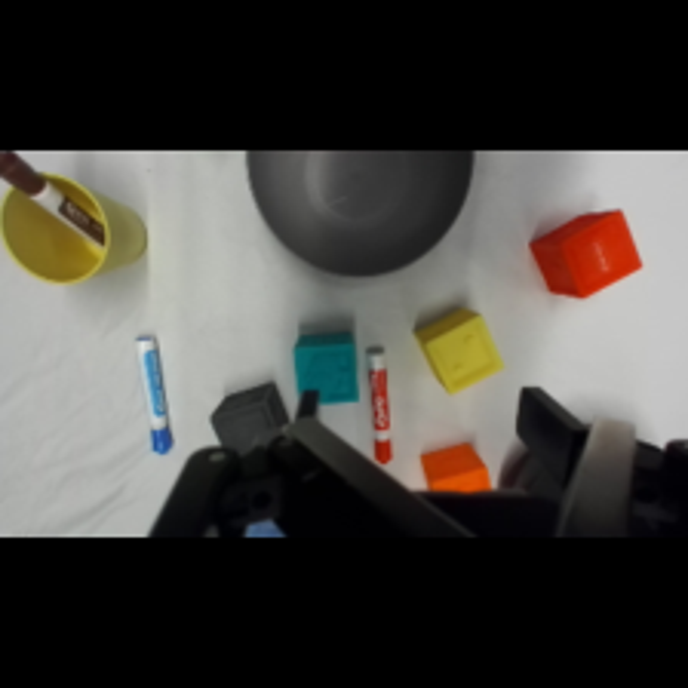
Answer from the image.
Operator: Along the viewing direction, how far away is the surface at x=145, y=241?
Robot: 353 mm
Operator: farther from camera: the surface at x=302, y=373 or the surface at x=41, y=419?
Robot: The surface at x=41, y=419
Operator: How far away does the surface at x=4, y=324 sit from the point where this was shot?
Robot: 369 mm
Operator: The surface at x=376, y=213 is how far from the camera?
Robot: 351 mm
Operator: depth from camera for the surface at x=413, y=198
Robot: 343 mm
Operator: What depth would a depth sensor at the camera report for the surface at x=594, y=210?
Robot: 361 mm
